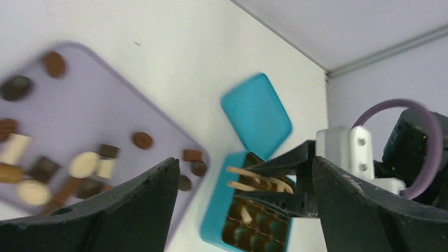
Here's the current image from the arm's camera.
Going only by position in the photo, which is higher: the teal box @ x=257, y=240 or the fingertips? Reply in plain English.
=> In the photo, the fingertips appear higher than the teal box @ x=257, y=240.
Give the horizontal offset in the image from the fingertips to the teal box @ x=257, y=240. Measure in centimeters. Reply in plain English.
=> 2.0 cm to the right to line up with the teal box.
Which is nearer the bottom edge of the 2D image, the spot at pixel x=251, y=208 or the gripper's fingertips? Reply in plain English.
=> The spot at pixel x=251, y=208 is closer to the bottom edge than the gripper's fingertips.
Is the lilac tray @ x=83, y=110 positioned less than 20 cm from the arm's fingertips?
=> Nope
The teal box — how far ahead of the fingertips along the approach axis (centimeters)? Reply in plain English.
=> 6.0 cm forward.
